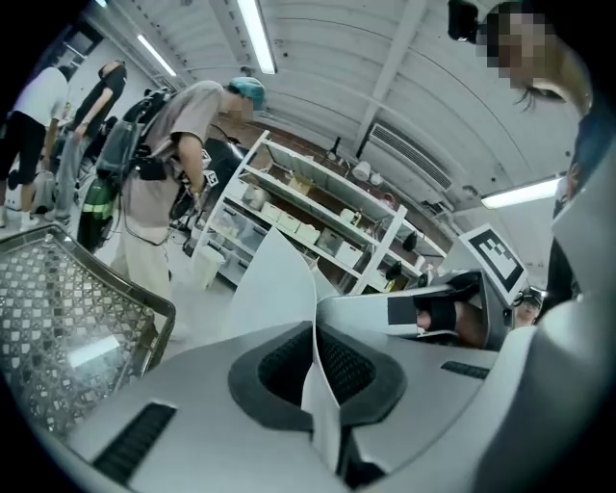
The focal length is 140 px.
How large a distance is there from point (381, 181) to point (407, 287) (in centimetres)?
176.0

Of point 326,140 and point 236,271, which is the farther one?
point 326,140

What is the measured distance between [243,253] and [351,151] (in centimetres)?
235.2

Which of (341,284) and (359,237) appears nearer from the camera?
(359,237)

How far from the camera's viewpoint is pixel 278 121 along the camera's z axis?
215.2 cm

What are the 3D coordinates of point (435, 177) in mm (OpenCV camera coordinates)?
(1658, -947, 1471)

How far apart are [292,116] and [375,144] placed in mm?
1785

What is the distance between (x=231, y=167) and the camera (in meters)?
1.984

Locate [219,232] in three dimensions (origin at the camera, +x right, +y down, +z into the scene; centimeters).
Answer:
(-113.2, -20.1, 163.7)

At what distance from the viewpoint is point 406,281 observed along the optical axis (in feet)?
7.268

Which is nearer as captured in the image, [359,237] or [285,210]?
[359,237]

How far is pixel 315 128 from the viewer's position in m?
2.293

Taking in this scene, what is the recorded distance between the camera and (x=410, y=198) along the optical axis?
2104 mm

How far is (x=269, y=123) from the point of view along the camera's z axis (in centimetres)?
222.2

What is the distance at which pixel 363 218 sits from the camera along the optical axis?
7.244ft

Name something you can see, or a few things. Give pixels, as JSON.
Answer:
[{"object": "white tablecloth", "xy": [274, 290]}]

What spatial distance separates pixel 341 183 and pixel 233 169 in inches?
66.51

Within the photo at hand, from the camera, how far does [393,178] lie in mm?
2025
